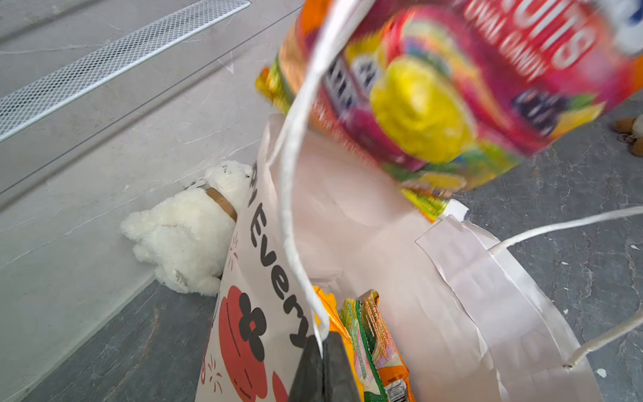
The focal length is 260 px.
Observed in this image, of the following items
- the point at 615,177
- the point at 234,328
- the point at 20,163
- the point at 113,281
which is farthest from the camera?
the point at 113,281

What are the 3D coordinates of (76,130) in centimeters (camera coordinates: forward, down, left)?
(36.7, -9.0, 33.7)

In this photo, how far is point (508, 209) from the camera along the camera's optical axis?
387 mm

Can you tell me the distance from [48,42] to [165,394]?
436 millimetres

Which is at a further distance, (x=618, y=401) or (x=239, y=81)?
(x=239, y=81)

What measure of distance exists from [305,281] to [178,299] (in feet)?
1.421

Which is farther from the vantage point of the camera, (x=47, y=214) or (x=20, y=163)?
(x=47, y=214)

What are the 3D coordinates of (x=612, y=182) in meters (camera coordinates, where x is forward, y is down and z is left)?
(0.370, -0.024, -0.415)

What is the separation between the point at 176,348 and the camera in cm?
38.6

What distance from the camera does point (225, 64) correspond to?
18.74 inches

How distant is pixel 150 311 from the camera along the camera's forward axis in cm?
43.7

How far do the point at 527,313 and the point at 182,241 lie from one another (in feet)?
1.294

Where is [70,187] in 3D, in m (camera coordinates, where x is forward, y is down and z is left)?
(0.383, -0.018, 0.359)

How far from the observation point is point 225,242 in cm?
42.3

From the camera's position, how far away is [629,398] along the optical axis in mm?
238

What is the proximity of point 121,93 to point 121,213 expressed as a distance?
0.177 metres

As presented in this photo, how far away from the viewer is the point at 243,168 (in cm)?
48.2

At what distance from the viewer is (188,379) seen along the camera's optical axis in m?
0.354

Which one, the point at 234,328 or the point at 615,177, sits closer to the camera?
the point at 234,328

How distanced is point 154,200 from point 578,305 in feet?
2.023

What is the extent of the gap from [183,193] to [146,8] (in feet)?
0.817

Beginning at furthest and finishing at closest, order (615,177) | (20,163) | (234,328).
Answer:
(615,177) → (20,163) → (234,328)

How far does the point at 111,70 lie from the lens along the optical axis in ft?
0.953
